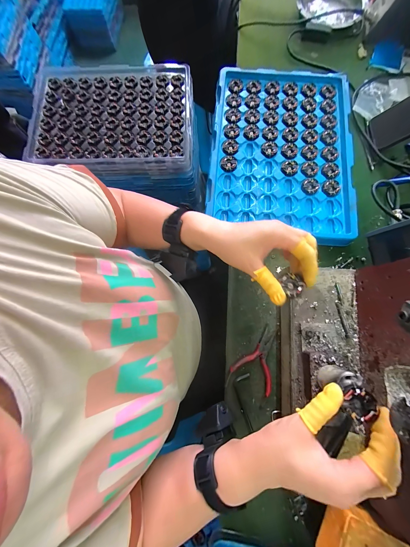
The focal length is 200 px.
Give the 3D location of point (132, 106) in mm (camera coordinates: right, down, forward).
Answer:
(-174, -400, 478)

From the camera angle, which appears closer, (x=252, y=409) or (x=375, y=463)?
(x=375, y=463)

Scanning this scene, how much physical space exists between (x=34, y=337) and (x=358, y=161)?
578mm

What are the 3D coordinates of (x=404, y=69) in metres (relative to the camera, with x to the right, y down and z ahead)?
(0.461, -0.471, 0.460)

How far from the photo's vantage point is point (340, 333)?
293 mm

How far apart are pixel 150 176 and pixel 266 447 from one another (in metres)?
0.531

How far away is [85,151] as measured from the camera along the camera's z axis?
1.502 feet

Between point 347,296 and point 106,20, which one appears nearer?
point 347,296

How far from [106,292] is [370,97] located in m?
0.655

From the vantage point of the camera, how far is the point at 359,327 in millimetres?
292

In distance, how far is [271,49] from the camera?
1.546 feet

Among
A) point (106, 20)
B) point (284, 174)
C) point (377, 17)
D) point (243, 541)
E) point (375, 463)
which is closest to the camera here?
point (375, 463)

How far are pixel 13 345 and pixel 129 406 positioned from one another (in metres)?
0.132

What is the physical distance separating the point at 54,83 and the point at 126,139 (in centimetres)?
25.6

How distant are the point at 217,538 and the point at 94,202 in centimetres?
48.0

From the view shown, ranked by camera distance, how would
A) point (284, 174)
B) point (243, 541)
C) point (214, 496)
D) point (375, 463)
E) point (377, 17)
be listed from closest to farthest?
point (375, 463) → point (214, 496) → point (243, 541) → point (284, 174) → point (377, 17)

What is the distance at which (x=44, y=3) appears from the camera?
5.192 feet

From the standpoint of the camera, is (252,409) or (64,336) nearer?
(64,336)

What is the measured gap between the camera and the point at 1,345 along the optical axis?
0.468 feet

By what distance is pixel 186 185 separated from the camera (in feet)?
1.684

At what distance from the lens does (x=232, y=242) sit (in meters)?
0.230

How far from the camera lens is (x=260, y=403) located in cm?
31.5

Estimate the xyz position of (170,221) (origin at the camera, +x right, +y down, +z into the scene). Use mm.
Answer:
(-48, -73, 279)
